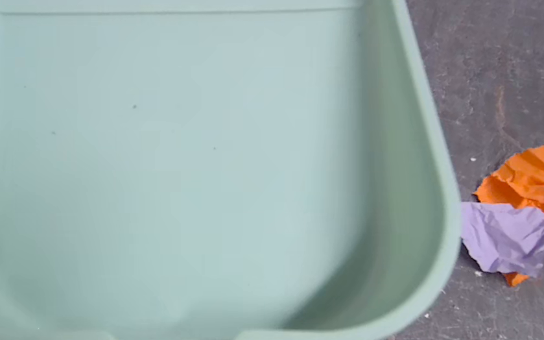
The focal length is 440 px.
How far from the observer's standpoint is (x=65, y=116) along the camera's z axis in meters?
0.134

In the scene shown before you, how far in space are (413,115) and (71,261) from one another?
0.107 meters

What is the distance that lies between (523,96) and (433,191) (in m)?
0.496

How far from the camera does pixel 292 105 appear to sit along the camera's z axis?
0.151 metres

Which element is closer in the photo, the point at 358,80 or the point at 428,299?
the point at 428,299

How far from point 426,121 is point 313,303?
56 millimetres

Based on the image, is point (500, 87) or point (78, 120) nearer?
point (78, 120)

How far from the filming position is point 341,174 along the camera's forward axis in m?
0.146

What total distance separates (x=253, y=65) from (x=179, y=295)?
7.6cm

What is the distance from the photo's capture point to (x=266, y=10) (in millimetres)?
161

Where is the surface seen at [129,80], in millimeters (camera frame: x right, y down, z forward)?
(-49, -28, 143)

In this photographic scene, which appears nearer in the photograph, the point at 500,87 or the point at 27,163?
the point at 27,163

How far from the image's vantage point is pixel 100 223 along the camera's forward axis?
125 mm

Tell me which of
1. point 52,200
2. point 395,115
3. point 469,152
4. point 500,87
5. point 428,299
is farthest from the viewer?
point 500,87

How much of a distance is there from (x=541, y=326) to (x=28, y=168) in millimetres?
385

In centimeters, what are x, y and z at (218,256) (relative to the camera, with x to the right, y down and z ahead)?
(-1.7, 2.5, 13.1)

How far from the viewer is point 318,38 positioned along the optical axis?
161 millimetres

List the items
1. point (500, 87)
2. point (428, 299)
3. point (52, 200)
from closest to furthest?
1. point (428, 299)
2. point (52, 200)
3. point (500, 87)

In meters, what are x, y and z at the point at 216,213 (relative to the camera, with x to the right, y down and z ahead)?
(-0.018, 0.013, 0.135)

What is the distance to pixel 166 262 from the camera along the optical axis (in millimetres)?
126

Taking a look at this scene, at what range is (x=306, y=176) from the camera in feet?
0.474

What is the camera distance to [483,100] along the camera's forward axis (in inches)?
21.51

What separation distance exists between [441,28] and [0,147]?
60.4 cm
